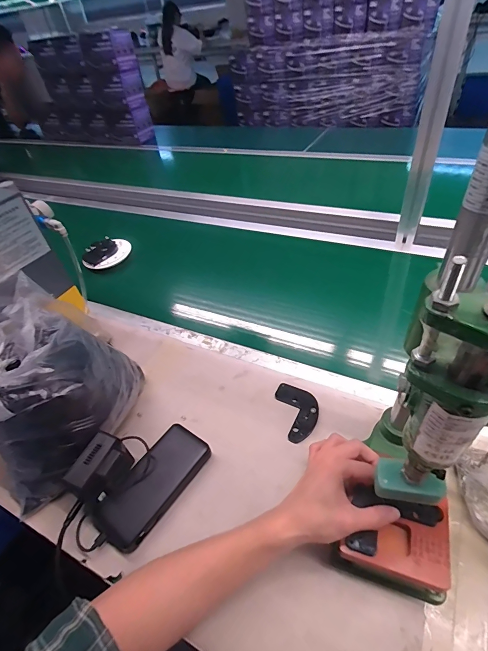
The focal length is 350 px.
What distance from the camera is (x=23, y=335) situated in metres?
0.411

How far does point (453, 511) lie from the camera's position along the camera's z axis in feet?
1.353

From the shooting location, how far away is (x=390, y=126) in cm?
190.2

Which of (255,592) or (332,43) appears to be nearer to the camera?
(255,592)

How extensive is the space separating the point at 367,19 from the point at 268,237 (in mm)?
1542

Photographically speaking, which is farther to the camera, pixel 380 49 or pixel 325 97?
pixel 325 97

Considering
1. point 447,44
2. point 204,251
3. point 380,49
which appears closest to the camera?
point 447,44

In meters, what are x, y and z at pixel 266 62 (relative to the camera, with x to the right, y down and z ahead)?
(0.120, -1.385, 1.836)

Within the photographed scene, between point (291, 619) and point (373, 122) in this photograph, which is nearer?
point (291, 619)

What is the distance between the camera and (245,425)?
0.533 meters

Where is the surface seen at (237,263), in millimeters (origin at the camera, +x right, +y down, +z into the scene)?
(-24, -222, 1251)

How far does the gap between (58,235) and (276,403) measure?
20.10 inches

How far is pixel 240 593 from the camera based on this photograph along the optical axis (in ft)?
1.222

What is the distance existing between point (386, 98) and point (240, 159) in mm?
824

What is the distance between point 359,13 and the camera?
1817 millimetres

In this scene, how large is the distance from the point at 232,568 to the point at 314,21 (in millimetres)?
2487

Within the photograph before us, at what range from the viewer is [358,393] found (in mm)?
544

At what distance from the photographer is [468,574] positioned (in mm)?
372

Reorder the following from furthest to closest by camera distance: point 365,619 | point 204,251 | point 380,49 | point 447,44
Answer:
point 380,49
point 204,251
point 447,44
point 365,619

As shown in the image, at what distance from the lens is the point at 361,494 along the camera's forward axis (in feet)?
1.301

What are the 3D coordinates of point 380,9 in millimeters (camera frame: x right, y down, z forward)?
(701, -1616, 1786)

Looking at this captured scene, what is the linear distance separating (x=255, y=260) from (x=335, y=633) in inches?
41.85

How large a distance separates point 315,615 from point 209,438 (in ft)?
0.805
